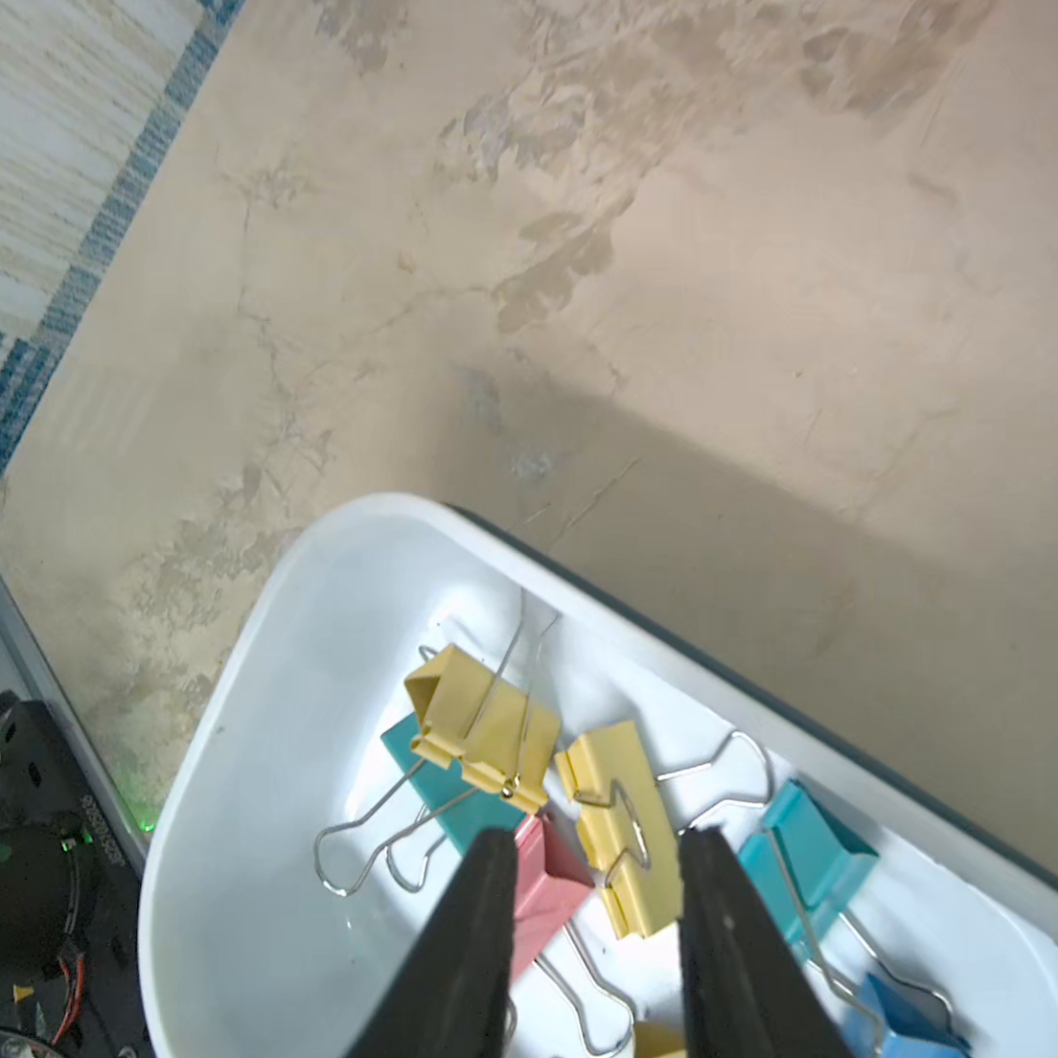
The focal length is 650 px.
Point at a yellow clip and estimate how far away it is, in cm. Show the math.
Pixel: (604, 770)
Edges: (583, 846), (668, 817)
Size in the image = √((668 − 583)² + (846 − 817)²) = 90 px
Real size ≈ 2.6 cm
Depth = focal length × real size / size in the image = 650 × 2.6 / 90 = 18.8 cm
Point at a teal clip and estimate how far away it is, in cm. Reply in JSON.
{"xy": [828, 854], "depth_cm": 16.0}
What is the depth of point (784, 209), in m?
0.232
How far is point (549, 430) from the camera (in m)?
0.256
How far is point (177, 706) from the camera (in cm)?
31.8
